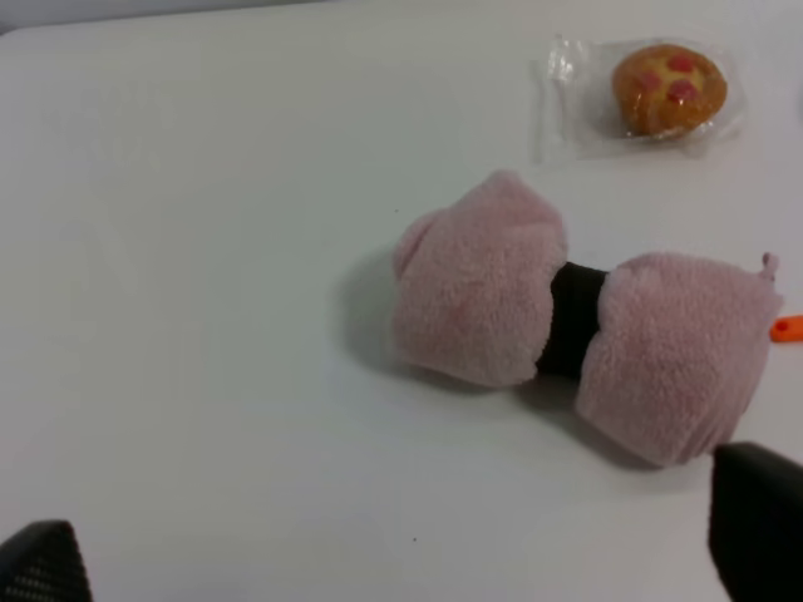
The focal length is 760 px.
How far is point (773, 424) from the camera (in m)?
0.386
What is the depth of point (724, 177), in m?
0.493
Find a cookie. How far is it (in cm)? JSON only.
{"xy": [668, 88], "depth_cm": 48.5}
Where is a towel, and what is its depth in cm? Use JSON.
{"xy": [584, 320], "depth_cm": 34.8}
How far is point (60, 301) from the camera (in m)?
0.467
